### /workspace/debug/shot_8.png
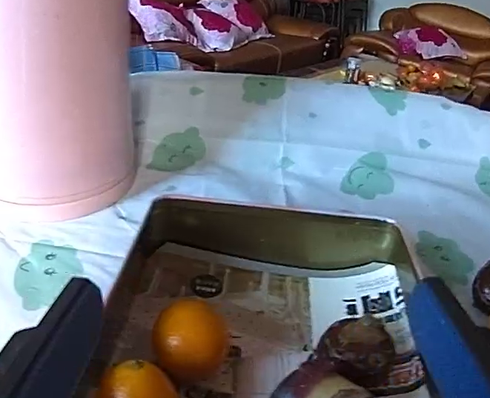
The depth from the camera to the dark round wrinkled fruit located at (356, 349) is twenty centimetres.
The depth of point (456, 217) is thirty-six centimetres.
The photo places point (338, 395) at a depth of sixteen centimetres.
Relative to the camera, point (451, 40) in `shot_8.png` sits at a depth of three hundred eighteen centimetres.
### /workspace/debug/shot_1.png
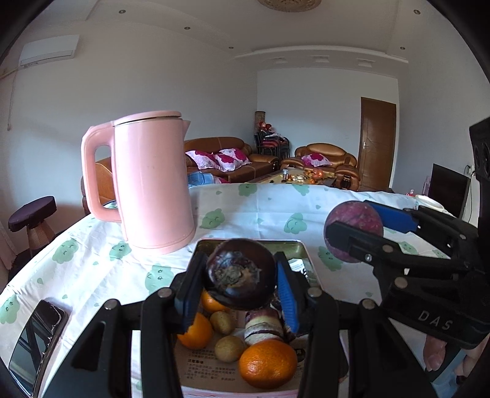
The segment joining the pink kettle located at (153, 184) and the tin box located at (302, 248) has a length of twenty-three centimetres.
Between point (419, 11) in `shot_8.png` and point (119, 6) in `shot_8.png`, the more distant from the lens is point (419, 11) in `shot_8.png`.
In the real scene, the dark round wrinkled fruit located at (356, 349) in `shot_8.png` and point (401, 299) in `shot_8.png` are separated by six centimetres, point to point.
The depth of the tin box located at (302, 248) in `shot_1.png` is twenty-four centimetres.
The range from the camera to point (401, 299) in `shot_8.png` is twenty-four centimetres.
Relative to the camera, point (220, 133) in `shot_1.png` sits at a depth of three hundred forty-four centimetres.
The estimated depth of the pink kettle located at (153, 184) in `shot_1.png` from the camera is twenty-six centimetres.
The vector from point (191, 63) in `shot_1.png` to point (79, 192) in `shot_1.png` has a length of two hundred sixty-four centimetres.
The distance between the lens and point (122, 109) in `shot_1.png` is one hundred seventy-nine centimetres.
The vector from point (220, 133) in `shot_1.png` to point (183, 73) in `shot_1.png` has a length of one hundred forty centimetres.
